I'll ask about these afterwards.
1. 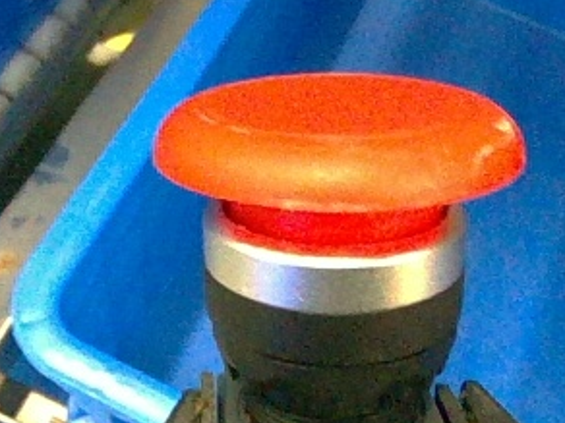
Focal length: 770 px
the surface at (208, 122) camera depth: 8 centimeters
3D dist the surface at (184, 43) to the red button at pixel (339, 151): 26 centimeters
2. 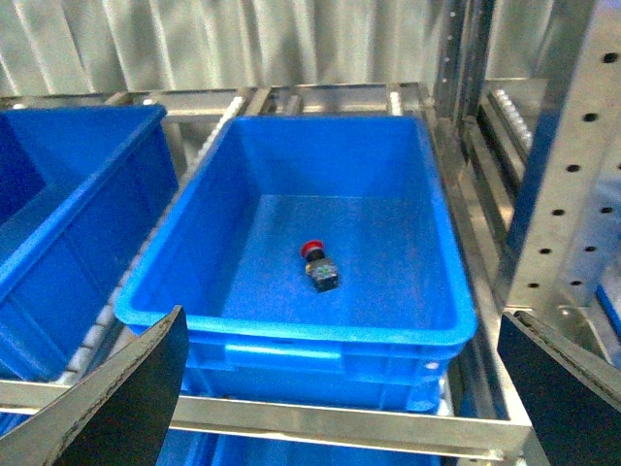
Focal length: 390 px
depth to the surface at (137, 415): 8 centimeters
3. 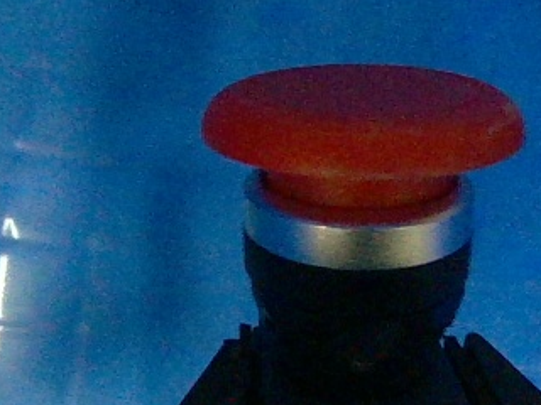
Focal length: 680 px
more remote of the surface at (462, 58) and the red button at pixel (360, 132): the surface at (462, 58)
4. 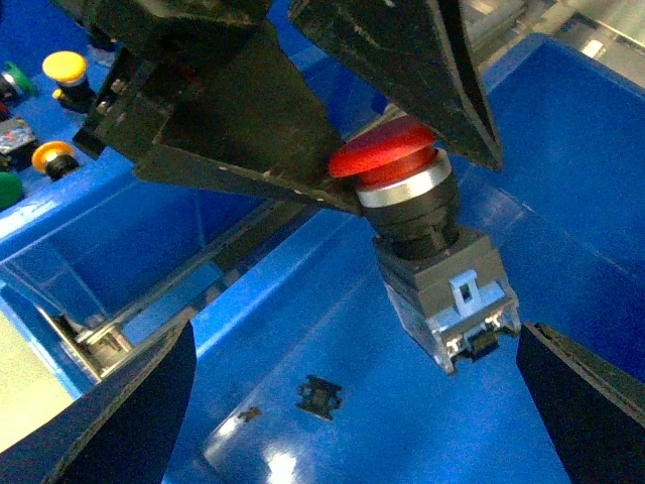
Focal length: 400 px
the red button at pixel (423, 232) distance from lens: 12 centimeters
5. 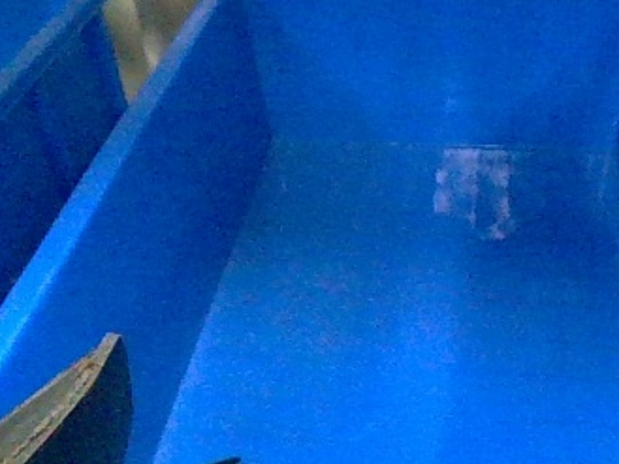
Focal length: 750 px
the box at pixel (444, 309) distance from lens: 56 centimeters
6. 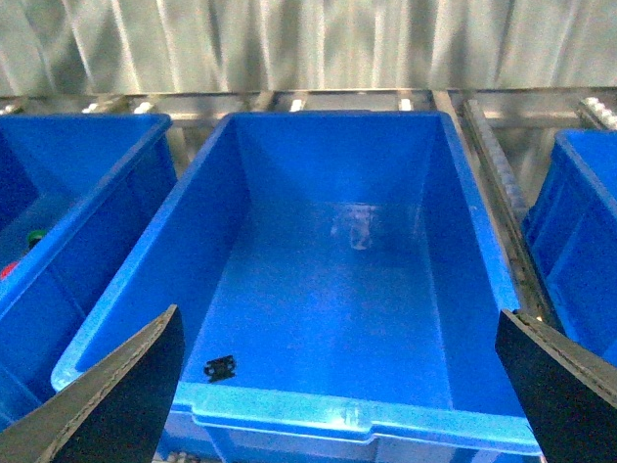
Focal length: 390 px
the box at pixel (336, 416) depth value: 24 centimeters
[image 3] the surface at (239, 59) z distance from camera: 20 centimeters
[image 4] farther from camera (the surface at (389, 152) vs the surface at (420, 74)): the surface at (389, 152)
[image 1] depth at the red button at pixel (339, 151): 7 centimeters
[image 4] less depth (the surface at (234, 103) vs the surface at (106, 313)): the surface at (234, 103)
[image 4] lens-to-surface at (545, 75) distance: 40 centimeters
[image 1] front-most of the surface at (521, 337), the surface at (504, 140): the surface at (504, 140)
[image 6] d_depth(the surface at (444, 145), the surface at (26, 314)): 20 centimeters
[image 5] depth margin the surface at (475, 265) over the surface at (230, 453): 11 centimeters
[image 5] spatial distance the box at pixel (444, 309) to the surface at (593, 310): 11 centimeters
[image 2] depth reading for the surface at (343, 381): 39 centimeters
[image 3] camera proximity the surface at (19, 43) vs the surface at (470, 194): the surface at (470, 194)
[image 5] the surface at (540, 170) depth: 67 centimeters
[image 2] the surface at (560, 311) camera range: 42 centimeters
